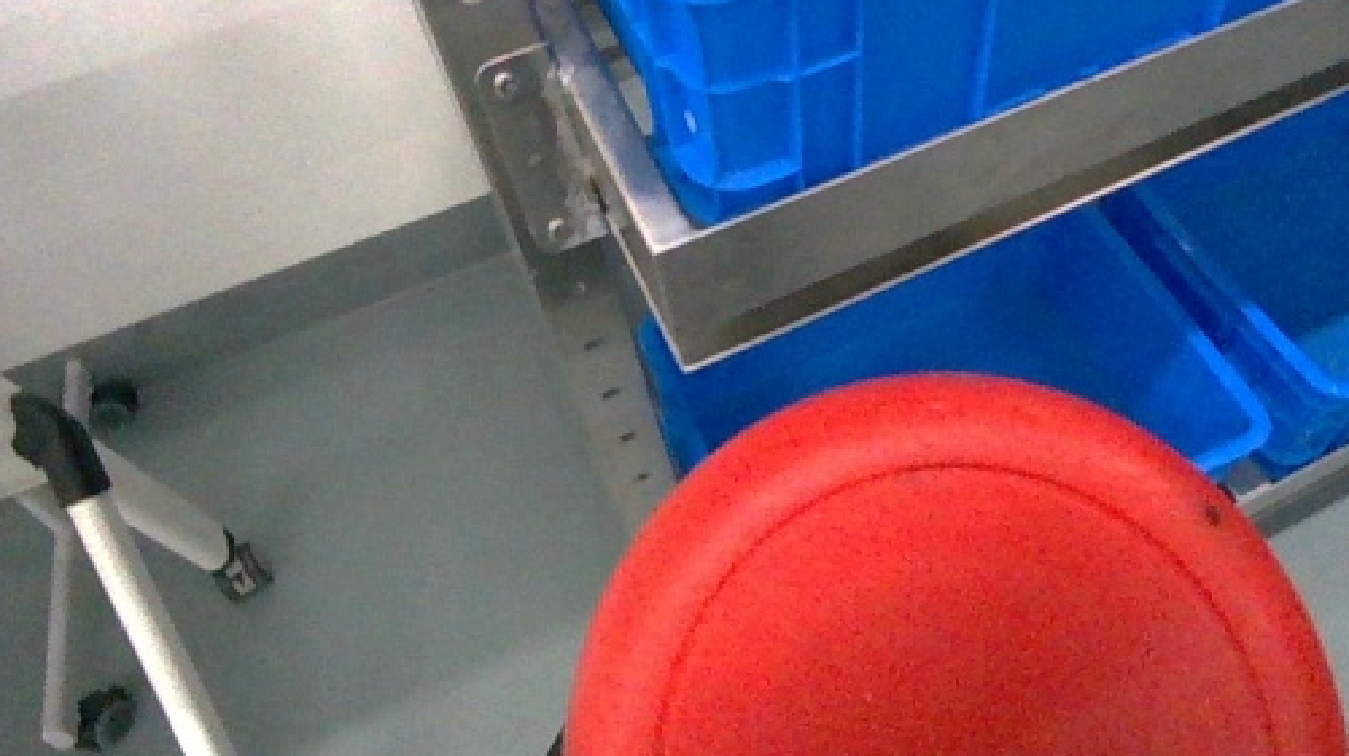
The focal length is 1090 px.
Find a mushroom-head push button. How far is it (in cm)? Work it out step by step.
Location: (957, 657)
Edges: (585, 644), (1320, 644)
Span in pixels = 1320 - 585 = 735 px
Actual span: about 5.3 cm
Distance from the camera = focal length * actual span / span in pixels = 1090 * 5.3 / 735 = 7.9 cm
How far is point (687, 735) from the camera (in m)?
0.075
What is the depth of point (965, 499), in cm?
7.8
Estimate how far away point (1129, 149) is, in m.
0.580
